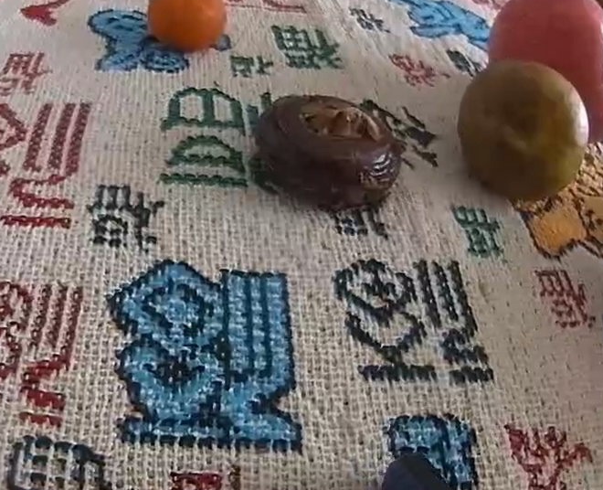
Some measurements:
Q1. Estimate depth: the surface at (375,208).
A1. Measured from the camera, the surface at (375,208) is 6.8 inches away.

Q2. From where the camera sits, does the surface at (260,127) lie nearer than the surface at (450,35)? (yes/no)
A2. Yes.

Q3. Which sits in front relative to the camera, the surface at (442,349) or the surface at (586,258)?
A3. Looking at the surface at (442,349) and the surface at (586,258), the camera sits closer to the surface at (442,349).

